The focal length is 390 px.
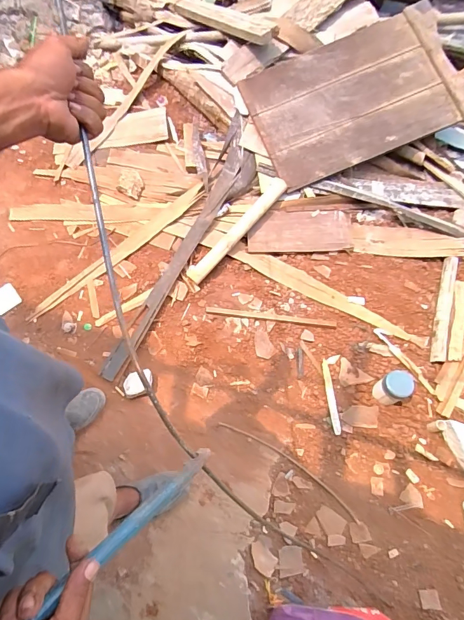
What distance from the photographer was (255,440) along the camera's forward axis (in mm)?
1285

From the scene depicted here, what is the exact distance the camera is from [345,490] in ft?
4.134

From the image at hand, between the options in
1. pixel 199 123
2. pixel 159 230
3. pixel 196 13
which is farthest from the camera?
pixel 196 13

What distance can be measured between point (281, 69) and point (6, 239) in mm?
1337

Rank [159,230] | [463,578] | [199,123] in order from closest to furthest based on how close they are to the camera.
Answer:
[463,578], [159,230], [199,123]

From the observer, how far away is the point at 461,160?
5.988 ft

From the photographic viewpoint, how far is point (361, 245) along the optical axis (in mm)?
1633

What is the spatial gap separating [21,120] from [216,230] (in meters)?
1.168

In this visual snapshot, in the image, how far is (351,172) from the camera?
1.660 meters

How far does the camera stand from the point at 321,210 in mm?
1629

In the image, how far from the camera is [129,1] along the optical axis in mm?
2042

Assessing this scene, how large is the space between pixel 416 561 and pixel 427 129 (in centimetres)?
157.3

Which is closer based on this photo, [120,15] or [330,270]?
[330,270]

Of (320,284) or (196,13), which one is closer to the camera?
(320,284)

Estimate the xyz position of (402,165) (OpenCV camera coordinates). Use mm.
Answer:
(736, -621, 1734)

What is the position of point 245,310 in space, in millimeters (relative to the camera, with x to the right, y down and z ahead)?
(51, 5, 1475)

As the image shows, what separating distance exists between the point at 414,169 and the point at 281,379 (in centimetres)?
111.7

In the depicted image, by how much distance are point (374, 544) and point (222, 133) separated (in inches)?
64.98

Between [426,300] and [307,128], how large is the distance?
0.849m

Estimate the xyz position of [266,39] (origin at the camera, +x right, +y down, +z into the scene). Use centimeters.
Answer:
(14.2, -114.2, 169.0)

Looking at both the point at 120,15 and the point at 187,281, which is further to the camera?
the point at 120,15

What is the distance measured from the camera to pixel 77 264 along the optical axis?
146.5 centimetres

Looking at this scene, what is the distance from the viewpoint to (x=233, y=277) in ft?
5.015
